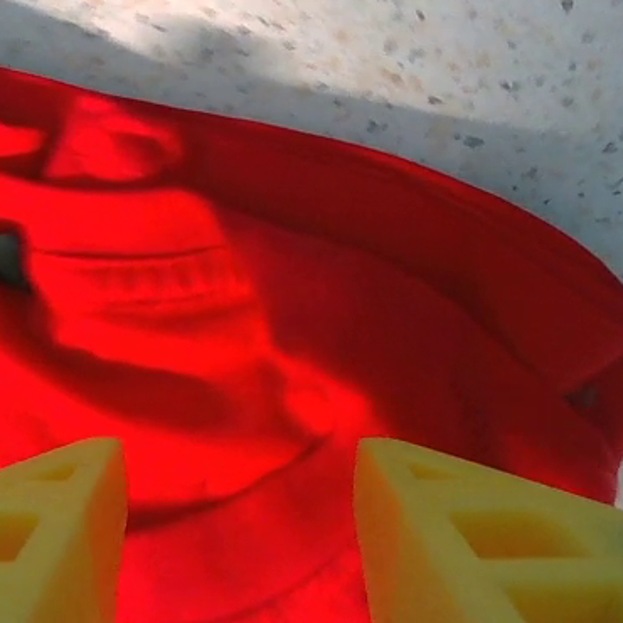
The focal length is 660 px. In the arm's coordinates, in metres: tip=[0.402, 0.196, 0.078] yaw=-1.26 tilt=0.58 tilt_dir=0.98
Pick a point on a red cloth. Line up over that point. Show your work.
Red cloth: pixel (258, 295)
Spot straight below the gripper: (309, 403)
Offset right in the picture ≈ -0.008 m
Offset up in the picture ≈ 0.021 m
Picture right, in the arm's axes = (cos(yaw), sin(yaw)) = (cos(-1.26), sin(-1.26)) = (0.306, -0.952)
Picture up, in the arm's axes = (-sin(yaw), cos(yaw)) = (0.952, 0.306)
Move = offset right · picture right + offset up · picture up = -0.008 · (0.306, -0.952) + 0.021 · (0.952, 0.306) = (0.018, 0.014) m
Goal = tip + move = (0.402, 0.196) + (0.018, 0.014) = (0.420, 0.210) m
Distance to move = √(0.018² + 0.014²) = 0.023 m
Lined up already (within 0.02 m)? 0.023 ≥ 0.02, so no
